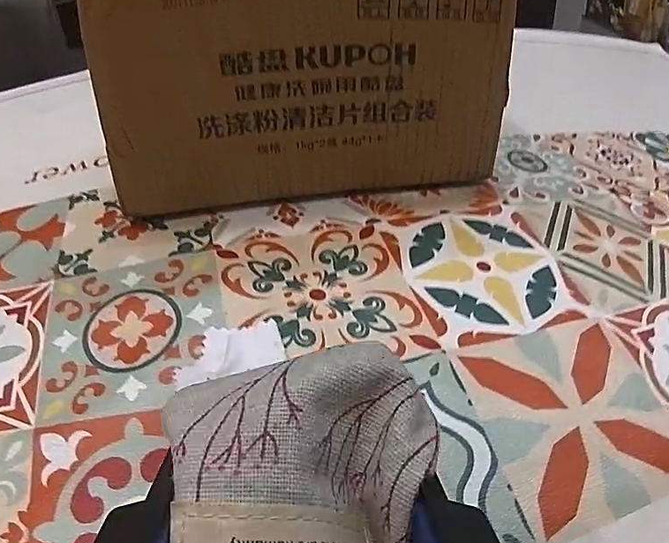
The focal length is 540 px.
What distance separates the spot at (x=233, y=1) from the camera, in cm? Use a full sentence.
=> The distance from the camera to the spot at (x=233, y=1) is 23.7 centimeters.
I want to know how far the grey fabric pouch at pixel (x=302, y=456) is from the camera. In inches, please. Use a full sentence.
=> The grey fabric pouch at pixel (x=302, y=456) is at a depth of 3.9 inches.
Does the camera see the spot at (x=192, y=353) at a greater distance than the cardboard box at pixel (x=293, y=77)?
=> no
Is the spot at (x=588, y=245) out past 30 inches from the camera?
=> no
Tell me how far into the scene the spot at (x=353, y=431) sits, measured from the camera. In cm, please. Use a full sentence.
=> The estimated depth of the spot at (x=353, y=431) from the camera is 10.5 centimeters.
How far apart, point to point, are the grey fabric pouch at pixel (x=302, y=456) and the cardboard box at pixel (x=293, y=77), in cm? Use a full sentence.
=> Going straight from the grey fabric pouch at pixel (x=302, y=456) to the cardboard box at pixel (x=293, y=77) covers 21.9 centimeters.
